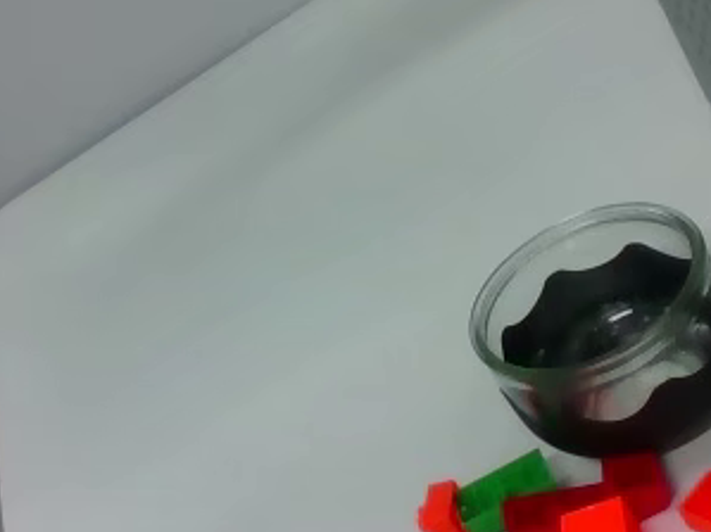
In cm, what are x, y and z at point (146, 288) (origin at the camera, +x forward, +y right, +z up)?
(66.9, -9.8, -1.1)

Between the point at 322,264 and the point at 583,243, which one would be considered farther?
the point at 322,264

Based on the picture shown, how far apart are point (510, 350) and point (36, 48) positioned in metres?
0.426

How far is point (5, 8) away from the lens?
2.556 ft

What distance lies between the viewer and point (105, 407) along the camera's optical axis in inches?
24.19

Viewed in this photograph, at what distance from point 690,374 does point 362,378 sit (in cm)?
15.2

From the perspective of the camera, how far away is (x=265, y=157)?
2.307ft

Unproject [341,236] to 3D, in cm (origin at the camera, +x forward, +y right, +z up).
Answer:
(61.6, -0.6, 1.3)

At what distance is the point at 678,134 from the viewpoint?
549 mm

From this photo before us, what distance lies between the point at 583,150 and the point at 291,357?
142mm

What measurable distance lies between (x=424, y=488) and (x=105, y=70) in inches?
16.23

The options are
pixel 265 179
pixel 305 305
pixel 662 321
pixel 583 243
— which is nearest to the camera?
pixel 662 321

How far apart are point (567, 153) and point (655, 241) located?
0.109 meters

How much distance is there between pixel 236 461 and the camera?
54.1 centimetres

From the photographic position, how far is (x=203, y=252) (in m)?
0.666

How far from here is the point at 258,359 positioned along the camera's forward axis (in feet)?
1.908

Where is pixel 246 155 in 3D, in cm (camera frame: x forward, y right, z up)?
(71.6, -5.5, 5.5)

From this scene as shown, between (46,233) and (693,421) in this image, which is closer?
(693,421)

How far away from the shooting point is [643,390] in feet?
1.368

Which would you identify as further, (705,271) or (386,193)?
(386,193)

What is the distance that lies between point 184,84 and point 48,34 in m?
0.082

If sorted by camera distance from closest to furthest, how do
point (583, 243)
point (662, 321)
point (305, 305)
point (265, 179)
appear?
point (662, 321) < point (583, 243) < point (305, 305) < point (265, 179)

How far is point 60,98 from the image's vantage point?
812mm
